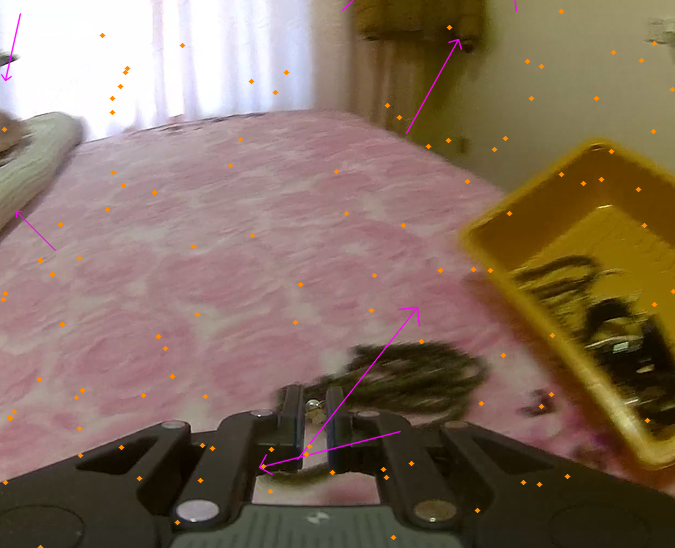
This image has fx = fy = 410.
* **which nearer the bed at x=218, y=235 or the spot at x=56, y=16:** bed at x=218, y=235
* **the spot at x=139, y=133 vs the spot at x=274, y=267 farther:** spot at x=139, y=133
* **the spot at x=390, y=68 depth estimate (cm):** 178.0
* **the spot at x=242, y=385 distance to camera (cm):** 25.5
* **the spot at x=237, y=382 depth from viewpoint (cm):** 25.6
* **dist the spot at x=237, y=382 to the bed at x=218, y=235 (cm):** 25.2
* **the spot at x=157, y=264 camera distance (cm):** 39.8
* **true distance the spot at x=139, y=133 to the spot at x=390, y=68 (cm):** 125.2
